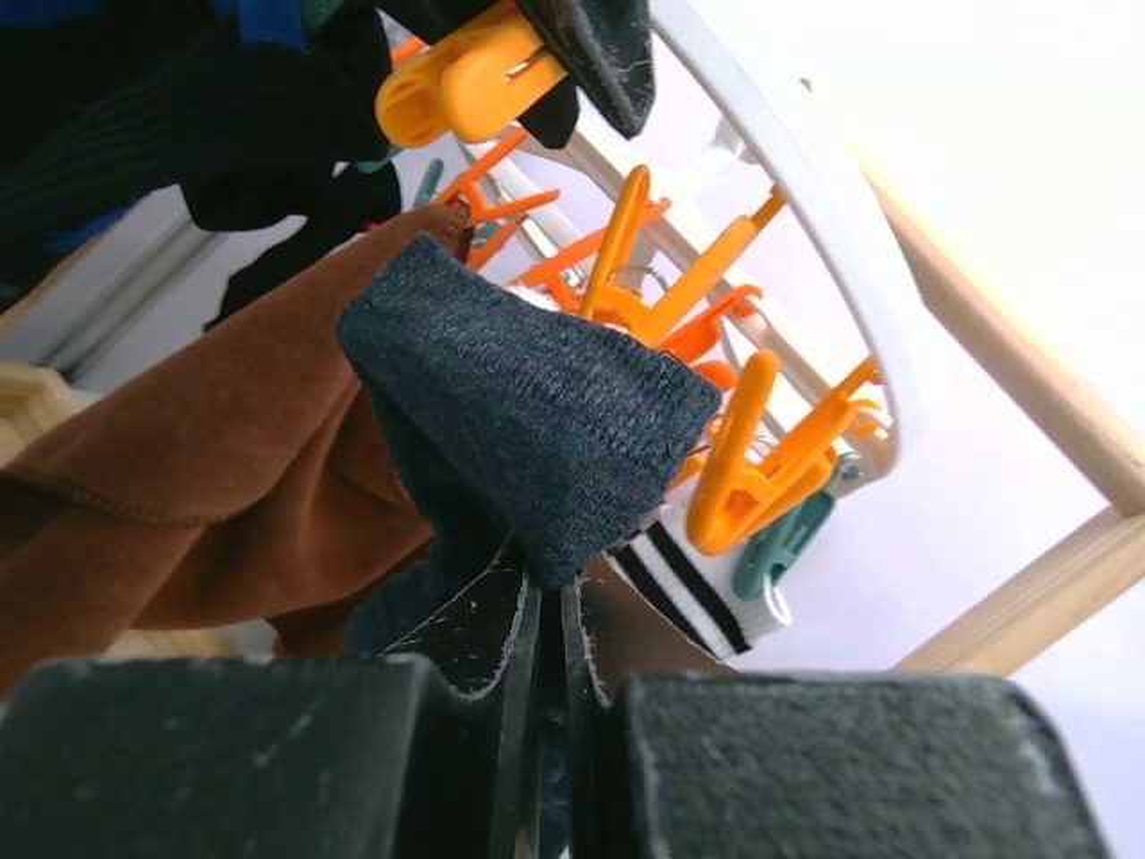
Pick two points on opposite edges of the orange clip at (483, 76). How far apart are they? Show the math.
True size ≈ 3.7 cm
Opposite edges: (390, 141), (539, 39)
Size in pixels = √((539 − 390)² + (141 − 39)²) = 181 px
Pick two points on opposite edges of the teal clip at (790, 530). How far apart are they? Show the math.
True size ≈ 5.7 cm
Opposite edges: (735, 592), (825, 492)
Size in pixels = √((825 − 735)² + (592 − 492)²) = 135 px
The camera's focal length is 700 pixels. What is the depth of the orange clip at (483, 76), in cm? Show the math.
Distance from the camera = focal length × true size ÷ size in pixels = 700 × 3.7 ÷ 181 = 14.3 cm
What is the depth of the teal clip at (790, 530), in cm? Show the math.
Distance from the camera = focal length × true size ÷ size in pixels = 700 × 5.7 ÷ 135 = 29.6 cm
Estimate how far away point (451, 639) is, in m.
0.08
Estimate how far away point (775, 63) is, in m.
0.15
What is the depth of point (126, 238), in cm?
66.0
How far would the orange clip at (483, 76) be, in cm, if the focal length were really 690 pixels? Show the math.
Distance from the camera = focal length × true size ÷ size in pixels = 690 × 3.7 ÷ 181 = 14.1 cm
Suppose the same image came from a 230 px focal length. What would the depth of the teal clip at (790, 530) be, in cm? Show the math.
Distance from the camera = focal length × true size ÷ size in pixels = 230 × 5.7 ÷ 135 = 9.7 cm
